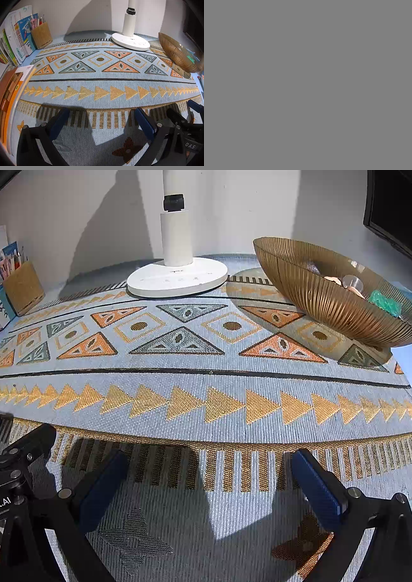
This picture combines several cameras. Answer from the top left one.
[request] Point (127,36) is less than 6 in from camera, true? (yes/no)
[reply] no
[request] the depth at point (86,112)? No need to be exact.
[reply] 4 in
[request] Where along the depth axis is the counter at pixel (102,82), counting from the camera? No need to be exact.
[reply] 6 in
